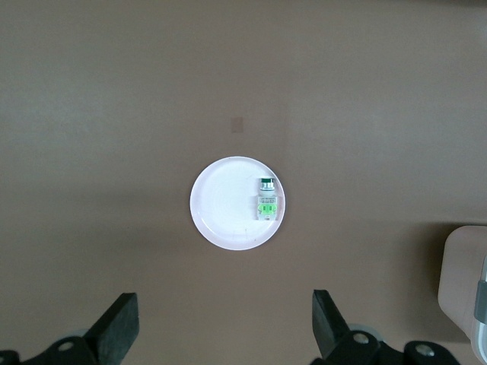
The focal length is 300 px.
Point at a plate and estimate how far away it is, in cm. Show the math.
Position in the image: (225, 190)
Opposite edges: (190, 203), (284, 203)
Size in pixels = 284 - 190 = 94 px
Physical size ≈ 18.4 cm
Depth = focal length × physical size / size in pixels = 300 × 18.4 / 94 = 58.7 cm
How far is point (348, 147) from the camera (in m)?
0.576
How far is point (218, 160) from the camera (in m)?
0.579
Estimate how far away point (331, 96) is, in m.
0.566
